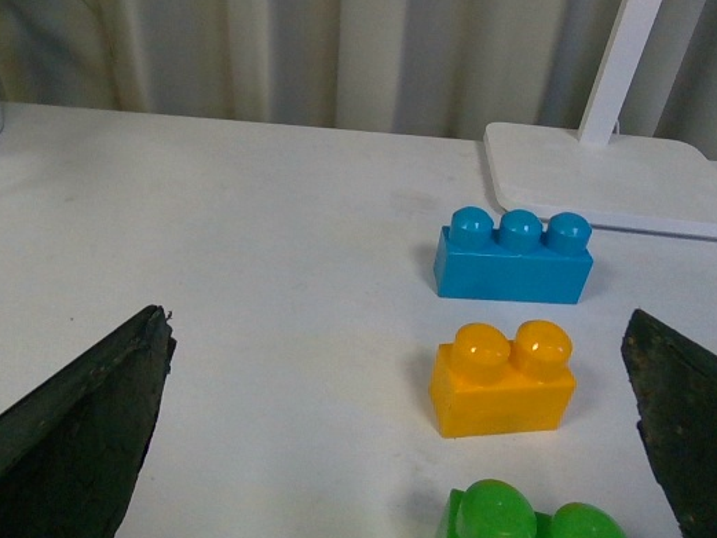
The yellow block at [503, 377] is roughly 0.071 m across.
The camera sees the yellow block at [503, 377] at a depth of 0.267 m.
